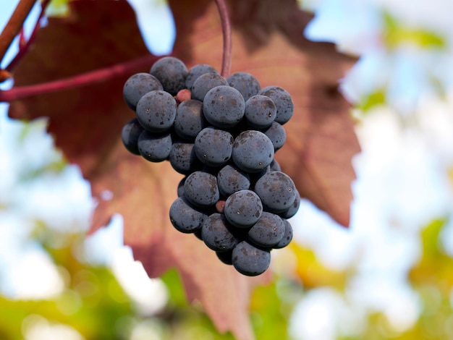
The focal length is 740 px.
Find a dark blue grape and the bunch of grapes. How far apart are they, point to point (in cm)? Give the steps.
Dark blue grape: at (156, 111), depth ≈ 25.7 cm
Bunch of grapes: at (217, 156), depth ≈ 24.8 cm
Gap in the image plane ≈ 2.6 cm
Depth gap = 25.7 - 24.8 = 0.9 cm
Total distance = √(gap in the image plane² + depth gap²) = √(2.6² + 0.9²) = 2.8 cm
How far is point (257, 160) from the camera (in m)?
0.24
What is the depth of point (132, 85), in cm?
27.0
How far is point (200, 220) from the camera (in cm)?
25.8
